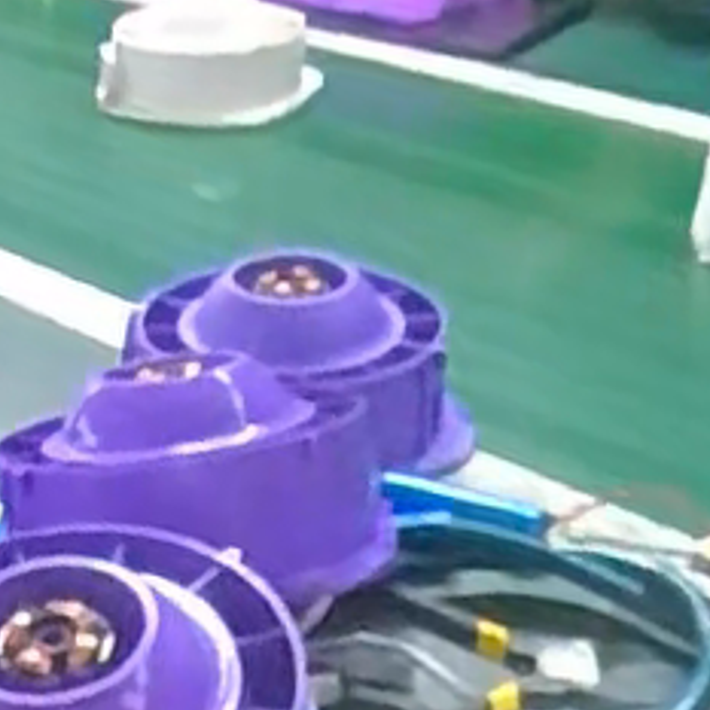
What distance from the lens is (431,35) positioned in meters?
1.37

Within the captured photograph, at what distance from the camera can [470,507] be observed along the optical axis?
26.20 inches

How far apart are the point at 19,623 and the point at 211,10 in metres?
0.88

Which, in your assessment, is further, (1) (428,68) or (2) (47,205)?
(1) (428,68)

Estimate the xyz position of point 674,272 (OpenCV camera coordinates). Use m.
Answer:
(0.172, -0.045, 0.958)

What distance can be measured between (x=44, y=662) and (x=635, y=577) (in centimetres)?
24.9

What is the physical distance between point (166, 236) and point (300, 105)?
0.24 m

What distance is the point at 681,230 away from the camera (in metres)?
0.99

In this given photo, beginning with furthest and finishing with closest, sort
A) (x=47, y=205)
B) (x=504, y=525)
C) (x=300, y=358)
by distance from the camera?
(x=47, y=205) > (x=300, y=358) > (x=504, y=525)

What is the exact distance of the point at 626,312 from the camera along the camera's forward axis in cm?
92.8

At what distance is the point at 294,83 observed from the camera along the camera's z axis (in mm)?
1225

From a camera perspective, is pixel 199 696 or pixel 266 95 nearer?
pixel 199 696

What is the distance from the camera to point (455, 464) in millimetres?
738

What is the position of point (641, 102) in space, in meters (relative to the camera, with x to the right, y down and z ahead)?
(0.193, -0.171, 1.199)

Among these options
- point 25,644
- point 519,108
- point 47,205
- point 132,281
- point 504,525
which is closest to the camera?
point 25,644

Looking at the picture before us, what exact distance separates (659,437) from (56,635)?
1.320 ft

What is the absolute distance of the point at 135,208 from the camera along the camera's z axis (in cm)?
105.7

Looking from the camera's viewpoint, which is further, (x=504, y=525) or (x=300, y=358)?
(x=300, y=358)

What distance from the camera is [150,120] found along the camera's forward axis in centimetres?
120.3

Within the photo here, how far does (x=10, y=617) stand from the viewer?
467mm

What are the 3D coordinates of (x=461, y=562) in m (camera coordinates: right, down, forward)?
(0.038, 0.075, 0.643)

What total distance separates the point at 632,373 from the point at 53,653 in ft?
1.47

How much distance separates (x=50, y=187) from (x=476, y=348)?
0.36m
